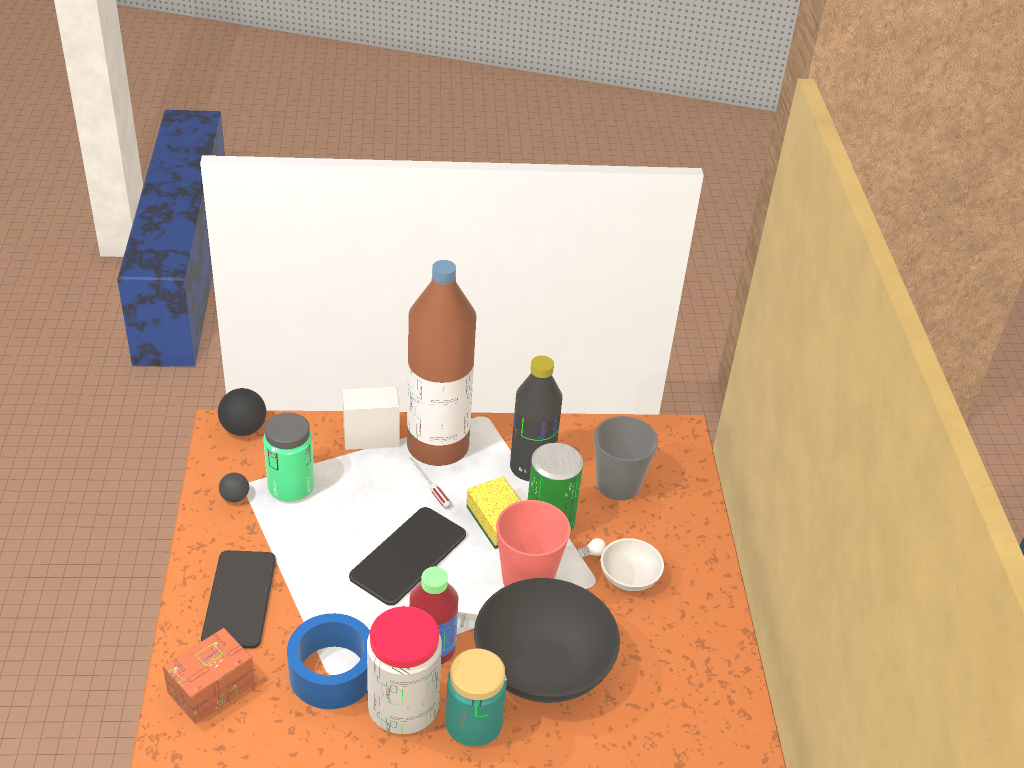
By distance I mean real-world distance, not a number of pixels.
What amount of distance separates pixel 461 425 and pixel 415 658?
448 millimetres

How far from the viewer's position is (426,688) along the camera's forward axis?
1466 mm

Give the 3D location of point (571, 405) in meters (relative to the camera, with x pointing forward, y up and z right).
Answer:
(2.336, -0.038, 0.105)

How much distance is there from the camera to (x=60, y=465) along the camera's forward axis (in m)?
2.67

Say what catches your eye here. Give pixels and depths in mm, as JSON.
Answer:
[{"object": "plug", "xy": [469, 607], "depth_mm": 1638}, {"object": "bottle", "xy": [440, 370], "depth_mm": 1719}]

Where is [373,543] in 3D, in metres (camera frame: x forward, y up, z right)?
(1.725, -0.208, -0.180)

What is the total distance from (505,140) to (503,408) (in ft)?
5.07

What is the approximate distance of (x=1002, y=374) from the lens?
3071 mm

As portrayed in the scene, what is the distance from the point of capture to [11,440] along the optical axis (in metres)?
2.72

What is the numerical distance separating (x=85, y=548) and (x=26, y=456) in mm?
293

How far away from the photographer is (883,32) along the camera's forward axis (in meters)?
2.29

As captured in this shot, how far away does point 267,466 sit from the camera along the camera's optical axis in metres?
1.74

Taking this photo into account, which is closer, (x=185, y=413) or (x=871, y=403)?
(x=871, y=403)

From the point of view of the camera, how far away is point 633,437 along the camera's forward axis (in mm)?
1816

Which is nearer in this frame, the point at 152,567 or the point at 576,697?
the point at 576,697

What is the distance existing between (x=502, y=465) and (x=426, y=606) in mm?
360

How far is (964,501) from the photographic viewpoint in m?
1.10

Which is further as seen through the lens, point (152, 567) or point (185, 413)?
point (185, 413)
